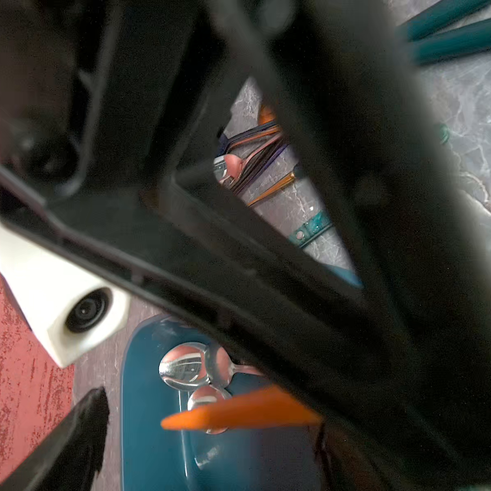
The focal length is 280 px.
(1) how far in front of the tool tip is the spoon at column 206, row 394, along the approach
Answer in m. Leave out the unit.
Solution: 0.100
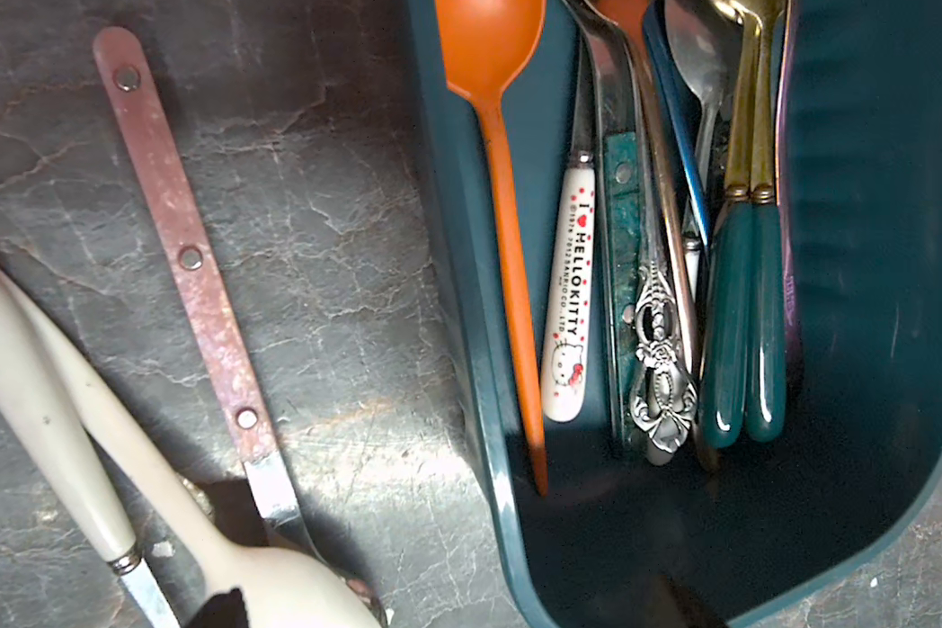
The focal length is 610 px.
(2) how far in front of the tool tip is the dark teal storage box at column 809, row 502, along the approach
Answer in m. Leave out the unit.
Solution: 0.092
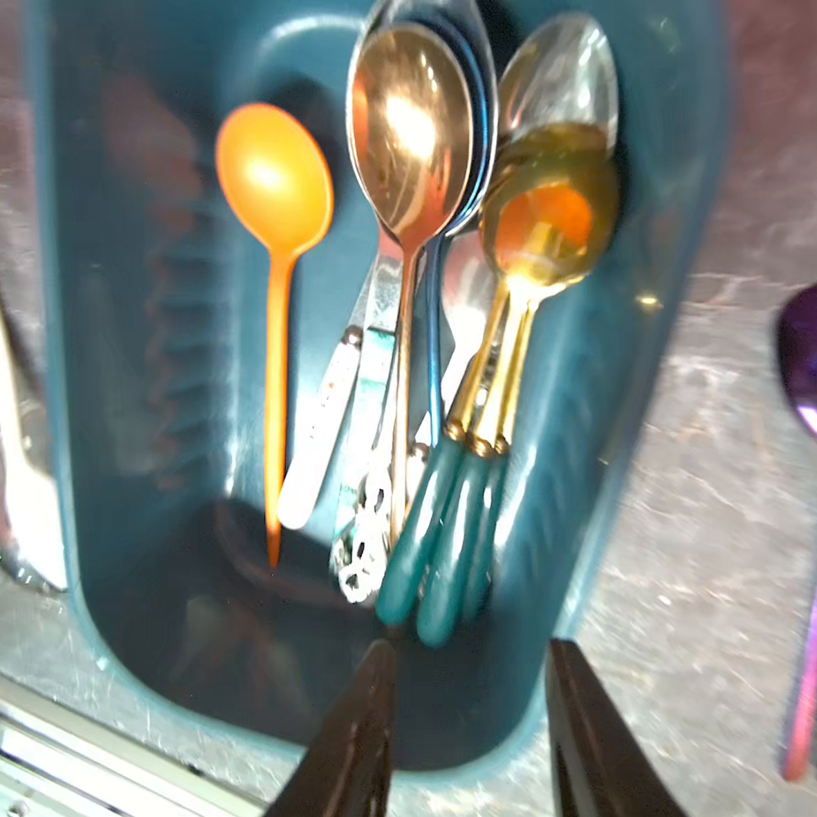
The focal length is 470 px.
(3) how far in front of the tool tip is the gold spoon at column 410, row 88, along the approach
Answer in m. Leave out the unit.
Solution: 0.093
